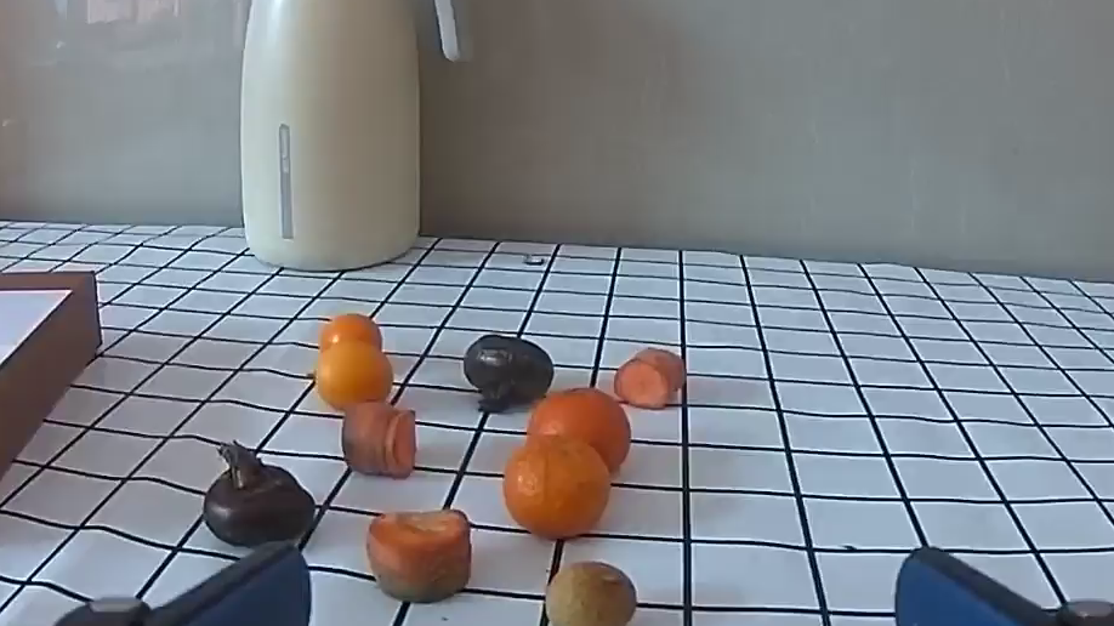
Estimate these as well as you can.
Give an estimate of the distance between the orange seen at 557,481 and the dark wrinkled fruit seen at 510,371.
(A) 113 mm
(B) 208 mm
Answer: A
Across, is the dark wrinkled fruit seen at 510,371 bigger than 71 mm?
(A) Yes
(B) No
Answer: B
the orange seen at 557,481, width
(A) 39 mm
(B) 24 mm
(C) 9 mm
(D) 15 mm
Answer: A
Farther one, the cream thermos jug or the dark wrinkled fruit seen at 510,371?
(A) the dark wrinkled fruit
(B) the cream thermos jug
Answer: B
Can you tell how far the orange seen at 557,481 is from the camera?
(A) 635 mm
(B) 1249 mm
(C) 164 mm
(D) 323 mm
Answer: D
